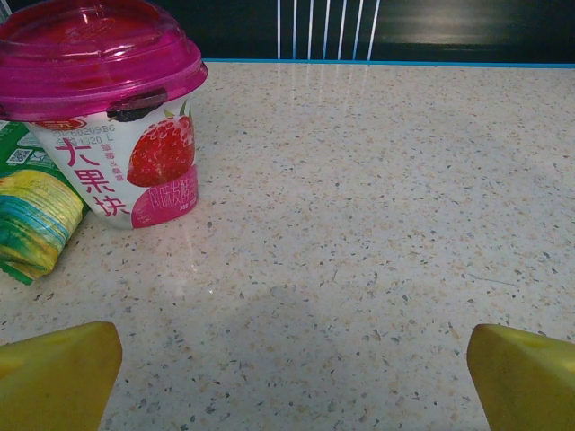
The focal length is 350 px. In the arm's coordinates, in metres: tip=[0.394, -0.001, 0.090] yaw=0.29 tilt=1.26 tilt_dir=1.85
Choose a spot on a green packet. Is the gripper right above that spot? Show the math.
Green packet: at (32, 215)
Going straight down, the gripper lands at: (285, 425)
Error right in the picture: about -0.147 m
Error up in the picture: about 0.095 m
Picture right, in the arm's axes = (cos(yaw), sin(yaw)) = (cos(0.29), sin(0.29)) = (0.958, 0.286)
Picture up, in the arm's axes = (-sin(yaw), cos(yaw)) = (-0.286, 0.958)
Move = error right * picture right + error up * picture up = -0.147 * (0.958, 0.286) + 0.095 * (-0.286, 0.958) = (-0.168, 0.049) m
Target = tip + move = (0.394, -0.001) + (-0.168, 0.049) = (0.226, 0.048) m
Length of the move = sqrt((-0.168)^2 + 0.049^2) = 0.175 m
Lined up (within 0.02 m)? 0.175 >= 0.02, so no
